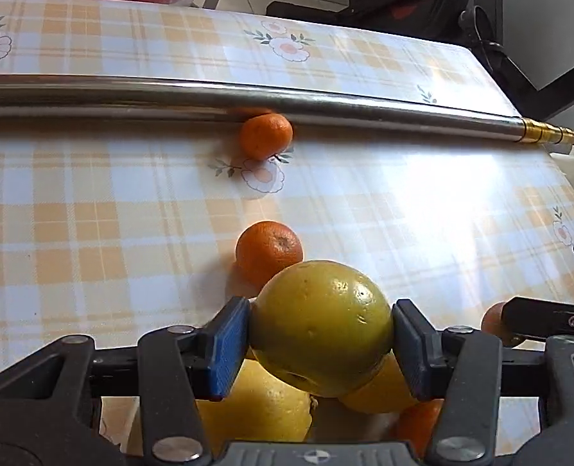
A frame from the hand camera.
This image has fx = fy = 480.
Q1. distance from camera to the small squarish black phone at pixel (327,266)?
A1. There isn't a small squarish black phone in this view.

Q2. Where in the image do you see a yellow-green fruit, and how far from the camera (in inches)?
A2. (321,322), 5.1 in

